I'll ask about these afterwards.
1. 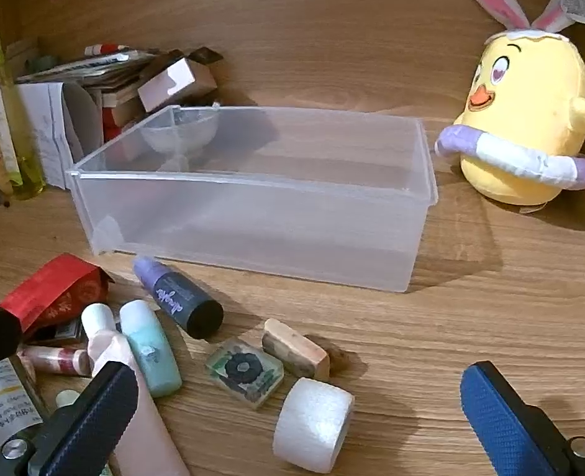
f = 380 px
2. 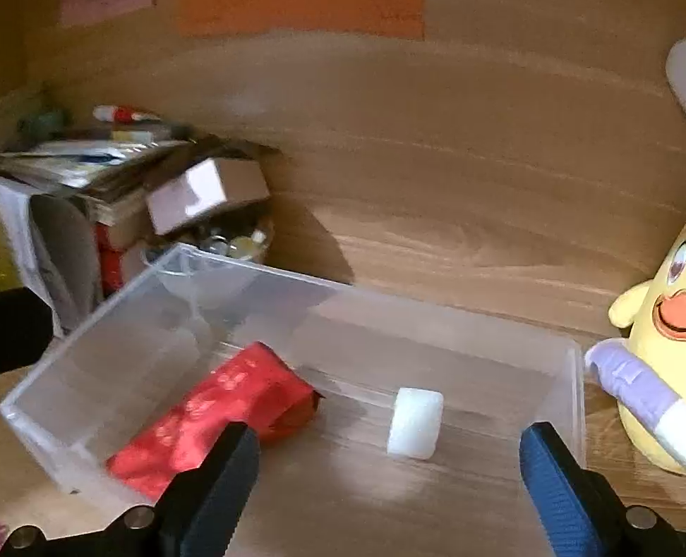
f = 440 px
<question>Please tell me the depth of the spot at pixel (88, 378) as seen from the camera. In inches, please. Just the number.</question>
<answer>8.4</answer>
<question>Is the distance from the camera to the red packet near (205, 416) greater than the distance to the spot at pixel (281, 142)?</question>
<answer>No.</answer>
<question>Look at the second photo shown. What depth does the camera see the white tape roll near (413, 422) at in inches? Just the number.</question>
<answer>8.7</answer>
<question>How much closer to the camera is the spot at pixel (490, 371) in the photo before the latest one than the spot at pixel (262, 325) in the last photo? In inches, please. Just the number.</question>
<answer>7.7</answer>
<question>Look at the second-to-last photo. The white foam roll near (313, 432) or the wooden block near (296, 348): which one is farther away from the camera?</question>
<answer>wooden block</answer>
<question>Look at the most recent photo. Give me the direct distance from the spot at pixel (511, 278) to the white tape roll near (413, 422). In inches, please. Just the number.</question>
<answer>6.6</answer>
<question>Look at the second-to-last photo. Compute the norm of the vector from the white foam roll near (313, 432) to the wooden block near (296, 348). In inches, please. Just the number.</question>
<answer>2.1</answer>
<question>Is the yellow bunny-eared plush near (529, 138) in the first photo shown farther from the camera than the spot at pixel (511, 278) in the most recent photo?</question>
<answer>No.</answer>
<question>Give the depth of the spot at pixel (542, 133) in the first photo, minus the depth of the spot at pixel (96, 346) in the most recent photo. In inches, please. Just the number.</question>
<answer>1.7</answer>
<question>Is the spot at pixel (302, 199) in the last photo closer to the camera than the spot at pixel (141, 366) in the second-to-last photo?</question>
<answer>No.</answer>
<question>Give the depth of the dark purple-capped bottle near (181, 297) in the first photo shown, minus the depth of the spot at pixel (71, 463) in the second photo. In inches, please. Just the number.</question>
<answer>2.8</answer>
